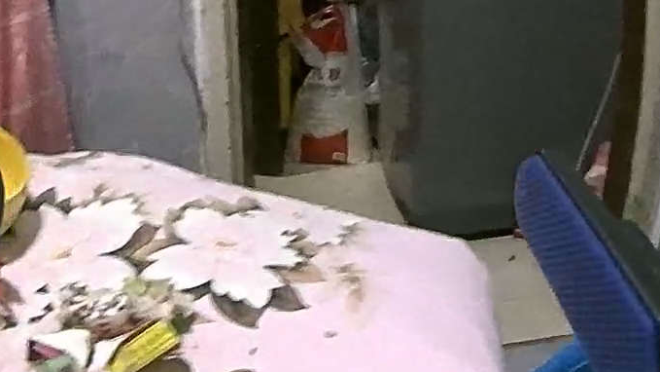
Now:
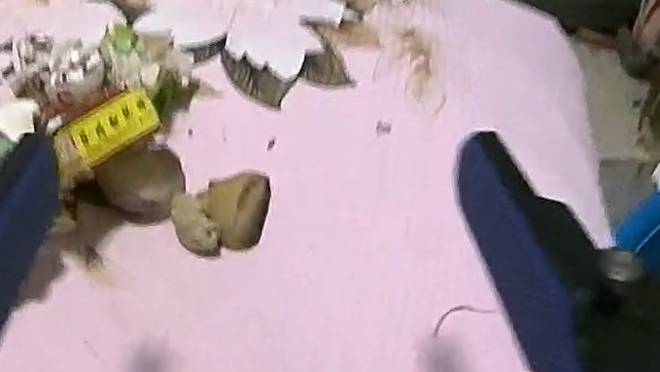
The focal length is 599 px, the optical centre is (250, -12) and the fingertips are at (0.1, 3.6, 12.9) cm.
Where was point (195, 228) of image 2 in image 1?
out of view
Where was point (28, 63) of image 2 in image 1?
[69, 303]
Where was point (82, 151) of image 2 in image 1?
[134, 360]
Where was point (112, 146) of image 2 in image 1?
[148, 357]
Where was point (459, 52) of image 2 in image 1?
[383, 277]
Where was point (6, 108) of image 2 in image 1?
[62, 334]
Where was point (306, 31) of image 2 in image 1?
[270, 273]
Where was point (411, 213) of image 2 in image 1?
out of view
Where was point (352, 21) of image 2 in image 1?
[302, 263]
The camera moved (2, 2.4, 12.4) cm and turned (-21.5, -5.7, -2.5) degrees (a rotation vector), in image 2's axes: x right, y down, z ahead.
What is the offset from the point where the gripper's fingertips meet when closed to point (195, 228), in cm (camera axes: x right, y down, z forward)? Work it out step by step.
Same point in image 1: out of view, so can't triangulate
Depth by eye: about 20.6 cm
Right of the camera: about -2.0 cm
Down from the camera: about 8.8 cm
From the fingertips = (right, down, depth) - fingertips = (-2.0, 8.8, 20.6) - (0.1, 3.6, 12.9) = (-2.1, 5.2, 7.7) cm
If I closed now, would that point be between the fingertips? no
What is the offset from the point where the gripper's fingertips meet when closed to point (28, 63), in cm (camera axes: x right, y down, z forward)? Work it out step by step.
Same point in image 1: (69, 303)
Lens distortion: too large to triangulate
Depth by eye: about 27.0 cm
Right of the camera: about -10.6 cm
Down from the camera: about 3.6 cm
From the fingertips = (right, down, depth) - fingertips = (-10.6, 3.6, 27.0) - (0.1, 3.6, 12.9) = (-10.7, 0.0, 14.1) cm
If I closed now, would that point be between the fingertips? no
